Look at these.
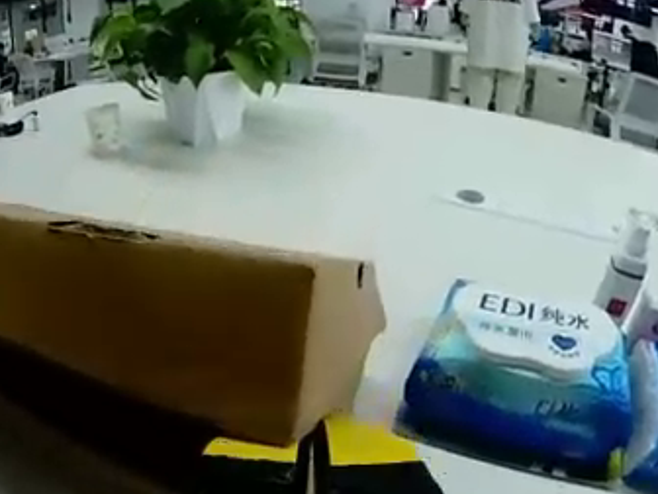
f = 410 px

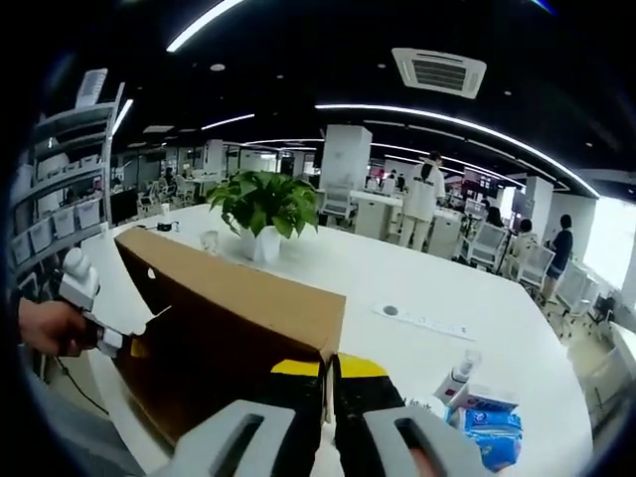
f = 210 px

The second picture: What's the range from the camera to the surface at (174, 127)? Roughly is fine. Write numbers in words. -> One hundred forty-nine inches
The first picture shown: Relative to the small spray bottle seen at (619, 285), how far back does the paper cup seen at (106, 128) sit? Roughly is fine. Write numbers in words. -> Sixteen inches
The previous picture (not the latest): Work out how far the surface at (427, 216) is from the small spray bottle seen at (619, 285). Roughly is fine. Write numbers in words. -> Ten inches
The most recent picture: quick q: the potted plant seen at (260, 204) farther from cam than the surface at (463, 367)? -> Yes
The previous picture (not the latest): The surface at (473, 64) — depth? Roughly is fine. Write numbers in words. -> Ninety-nine inches
